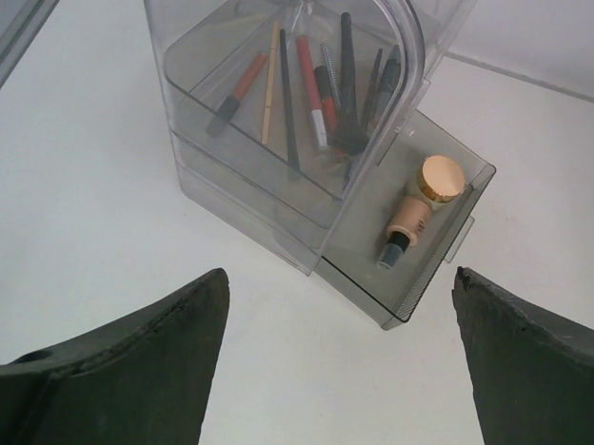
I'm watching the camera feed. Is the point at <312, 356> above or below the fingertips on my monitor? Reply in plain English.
In the picture, the point at <312, 356> is below the fingertips.

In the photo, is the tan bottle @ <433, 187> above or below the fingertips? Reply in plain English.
The tan bottle @ <433, 187> appears above the fingertips in the photo.

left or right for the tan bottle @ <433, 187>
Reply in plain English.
My answer: right.

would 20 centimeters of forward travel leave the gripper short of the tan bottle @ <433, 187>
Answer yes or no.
Yes.

